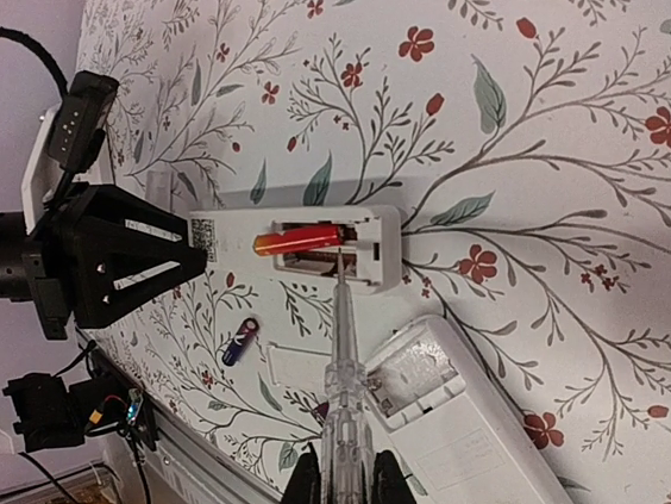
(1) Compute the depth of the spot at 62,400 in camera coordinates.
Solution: about 37.2 cm
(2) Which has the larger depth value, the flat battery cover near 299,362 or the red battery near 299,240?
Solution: the flat battery cover
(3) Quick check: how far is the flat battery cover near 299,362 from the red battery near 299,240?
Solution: about 8.3 cm
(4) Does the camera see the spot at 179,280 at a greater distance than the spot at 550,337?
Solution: yes
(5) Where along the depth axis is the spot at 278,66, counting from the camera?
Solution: about 20.9 cm
